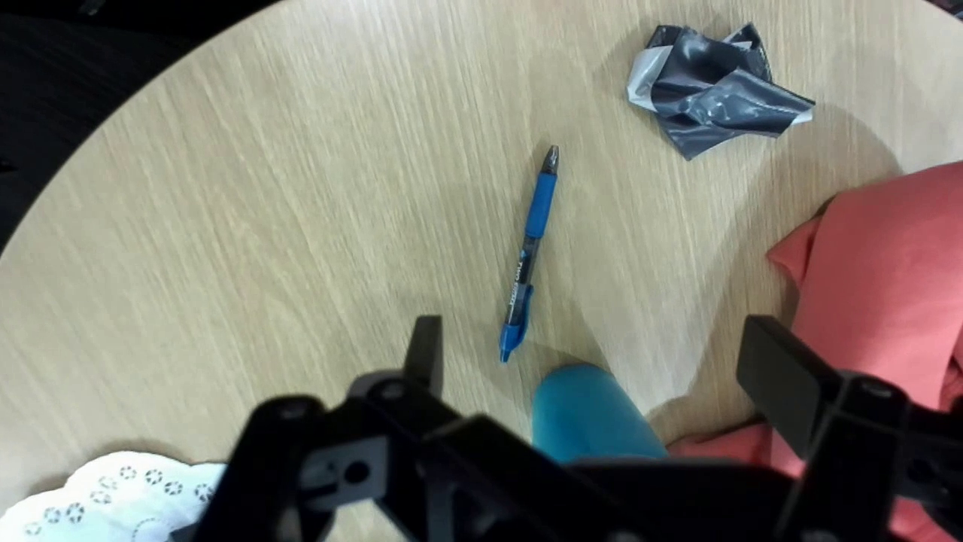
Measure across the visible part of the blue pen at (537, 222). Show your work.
Physical size ≈ 13.7 cm
Opposite edges: (506, 362), (555, 145)
Apparent size = √((555 - 506)² + (362 - 145)²) = 222 px
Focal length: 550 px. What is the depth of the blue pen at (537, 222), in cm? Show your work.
Distance = focal length × physical size / apparent size = 550 × 13.7 / 222 = 33.9 cm
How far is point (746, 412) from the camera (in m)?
0.388
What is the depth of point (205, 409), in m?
0.359
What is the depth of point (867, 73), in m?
0.318
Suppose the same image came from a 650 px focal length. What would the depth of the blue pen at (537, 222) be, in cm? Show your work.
Distance = focal length × physical size / apparent size = 650 × 13.7 / 222 = 40.1 cm
